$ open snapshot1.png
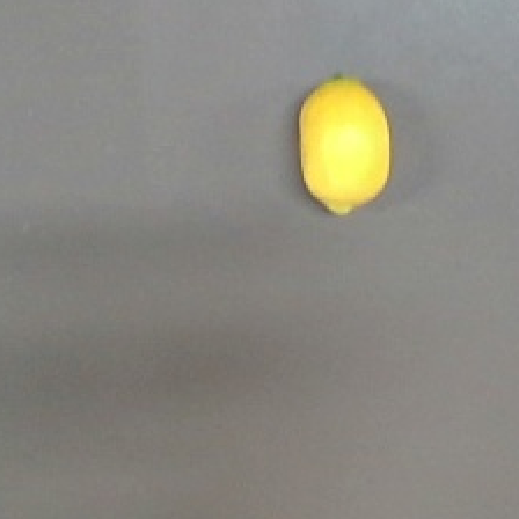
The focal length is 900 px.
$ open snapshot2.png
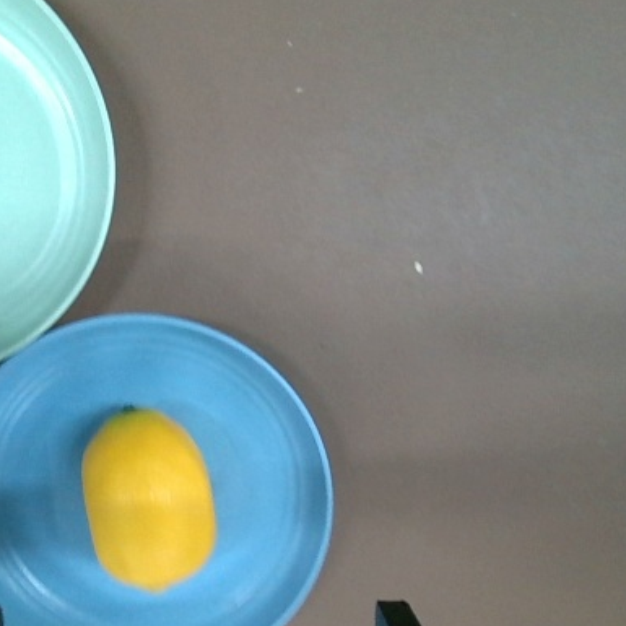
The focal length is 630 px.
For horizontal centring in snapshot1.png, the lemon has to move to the left.
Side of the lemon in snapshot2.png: left.
